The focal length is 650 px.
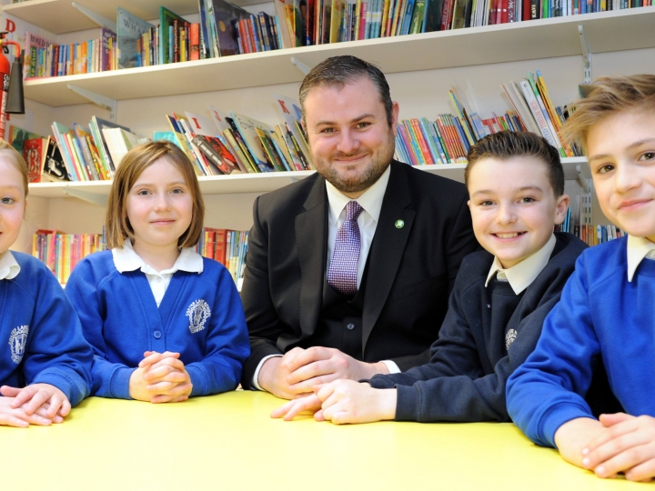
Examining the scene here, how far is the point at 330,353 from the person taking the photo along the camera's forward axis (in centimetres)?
141

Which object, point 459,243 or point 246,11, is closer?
point 459,243

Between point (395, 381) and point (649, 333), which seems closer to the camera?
point (649, 333)

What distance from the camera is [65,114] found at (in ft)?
11.6

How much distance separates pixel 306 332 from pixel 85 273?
1.90 ft

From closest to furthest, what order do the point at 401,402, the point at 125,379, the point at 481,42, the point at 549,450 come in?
the point at 549,450 → the point at 401,402 → the point at 125,379 → the point at 481,42

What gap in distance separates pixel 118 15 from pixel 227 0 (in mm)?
511

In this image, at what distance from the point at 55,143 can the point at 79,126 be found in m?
0.14

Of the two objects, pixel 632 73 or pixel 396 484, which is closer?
pixel 396 484

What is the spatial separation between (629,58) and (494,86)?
0.52 m

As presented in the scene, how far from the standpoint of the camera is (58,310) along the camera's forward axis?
1.40m

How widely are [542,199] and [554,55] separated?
1475mm

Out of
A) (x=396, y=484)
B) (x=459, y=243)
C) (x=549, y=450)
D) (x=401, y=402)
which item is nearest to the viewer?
(x=396, y=484)

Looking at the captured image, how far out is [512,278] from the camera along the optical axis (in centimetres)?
137

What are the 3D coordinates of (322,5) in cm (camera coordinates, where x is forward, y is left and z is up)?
(271, 2, 100)

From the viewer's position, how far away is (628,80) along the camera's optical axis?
1.08 meters

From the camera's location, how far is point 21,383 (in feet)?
4.56

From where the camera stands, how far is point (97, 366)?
1428mm

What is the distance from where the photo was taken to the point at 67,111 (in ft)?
11.6

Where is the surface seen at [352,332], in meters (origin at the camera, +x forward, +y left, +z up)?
(1.70, -0.07, -0.23)

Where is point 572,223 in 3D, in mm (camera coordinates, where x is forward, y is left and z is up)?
(2406, -901, 82)

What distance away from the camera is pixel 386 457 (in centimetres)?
92

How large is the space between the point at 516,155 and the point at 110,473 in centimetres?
104
